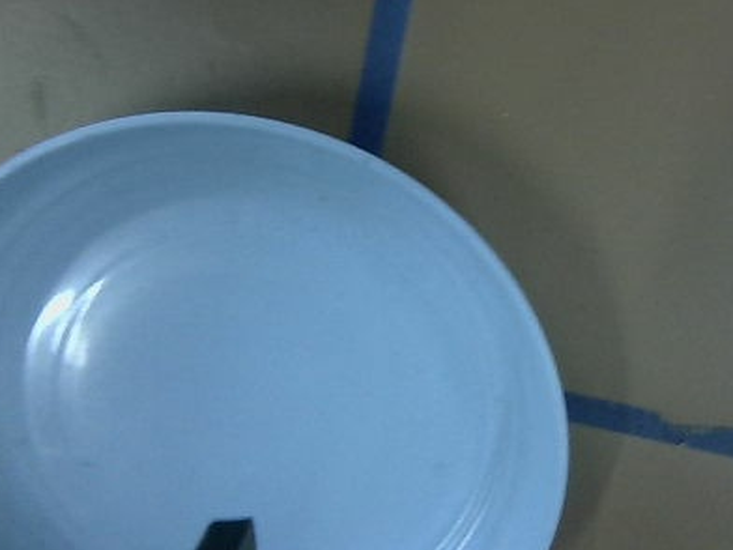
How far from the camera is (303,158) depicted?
22.9 centimetres

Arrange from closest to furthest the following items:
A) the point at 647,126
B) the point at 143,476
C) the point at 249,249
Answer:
the point at 647,126
the point at 249,249
the point at 143,476

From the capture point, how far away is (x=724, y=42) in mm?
224

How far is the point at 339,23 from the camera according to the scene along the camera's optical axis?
236 millimetres

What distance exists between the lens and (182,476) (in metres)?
0.287

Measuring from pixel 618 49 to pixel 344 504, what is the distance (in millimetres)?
163

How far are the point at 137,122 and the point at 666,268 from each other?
152 millimetres

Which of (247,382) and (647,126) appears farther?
(247,382)

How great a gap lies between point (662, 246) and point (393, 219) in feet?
0.260

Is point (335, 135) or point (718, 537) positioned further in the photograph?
point (718, 537)

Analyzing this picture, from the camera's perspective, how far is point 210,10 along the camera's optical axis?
0.787 feet

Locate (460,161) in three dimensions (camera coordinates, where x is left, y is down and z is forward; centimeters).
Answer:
(-2.7, -3.2, 24.5)

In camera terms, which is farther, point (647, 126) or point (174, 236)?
point (174, 236)

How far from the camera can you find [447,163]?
0.808 ft

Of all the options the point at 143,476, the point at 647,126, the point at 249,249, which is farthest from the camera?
the point at 143,476

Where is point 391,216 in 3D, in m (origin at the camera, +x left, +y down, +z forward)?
(-0.007, -0.016, 0.237)

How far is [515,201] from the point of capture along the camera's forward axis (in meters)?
0.247

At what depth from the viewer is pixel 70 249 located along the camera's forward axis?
26.0 centimetres

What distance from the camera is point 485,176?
24.6 centimetres

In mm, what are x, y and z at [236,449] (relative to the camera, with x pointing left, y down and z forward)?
(40, 55, 282)

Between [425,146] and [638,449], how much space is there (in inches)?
4.61

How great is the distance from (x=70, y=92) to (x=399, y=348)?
0.120 metres

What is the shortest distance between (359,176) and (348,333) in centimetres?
5.6
